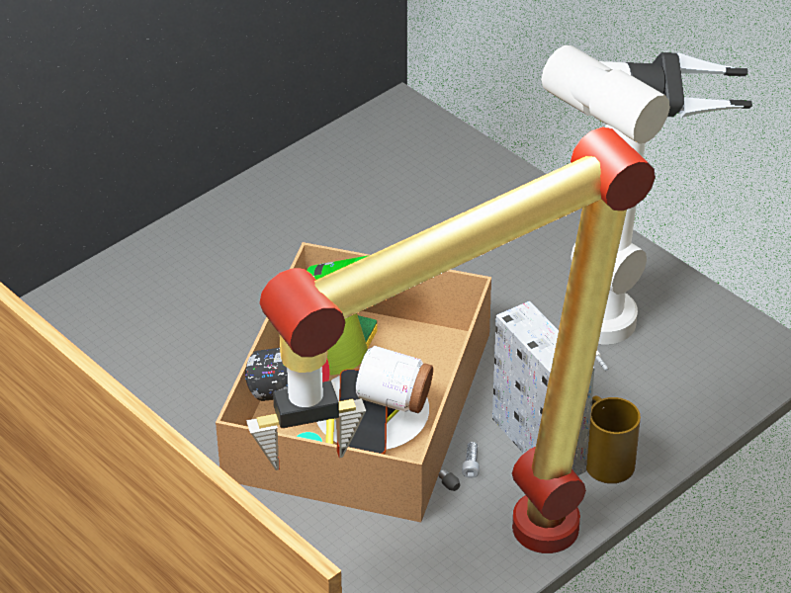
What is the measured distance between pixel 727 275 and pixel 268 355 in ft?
6.16

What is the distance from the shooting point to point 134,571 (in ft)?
9.36

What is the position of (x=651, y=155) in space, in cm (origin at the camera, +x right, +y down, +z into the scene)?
(60.8, -33.5, 490.8)

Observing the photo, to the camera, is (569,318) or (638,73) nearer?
(569,318)

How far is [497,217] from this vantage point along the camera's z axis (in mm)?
2428

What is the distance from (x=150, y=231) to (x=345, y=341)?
0.50 meters

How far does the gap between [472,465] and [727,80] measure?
2.41m

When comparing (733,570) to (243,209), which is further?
(733,570)

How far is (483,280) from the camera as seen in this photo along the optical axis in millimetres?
3120

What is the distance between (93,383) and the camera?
8.668 feet

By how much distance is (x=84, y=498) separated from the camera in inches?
112.79

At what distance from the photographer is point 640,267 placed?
3.12 m

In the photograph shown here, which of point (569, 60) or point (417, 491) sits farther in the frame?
point (569, 60)

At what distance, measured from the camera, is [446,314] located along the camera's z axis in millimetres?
3189

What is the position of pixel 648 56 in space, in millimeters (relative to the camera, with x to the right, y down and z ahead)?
(637, -605, 5202)

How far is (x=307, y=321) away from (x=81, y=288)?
1.03 m

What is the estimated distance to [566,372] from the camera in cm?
267.7
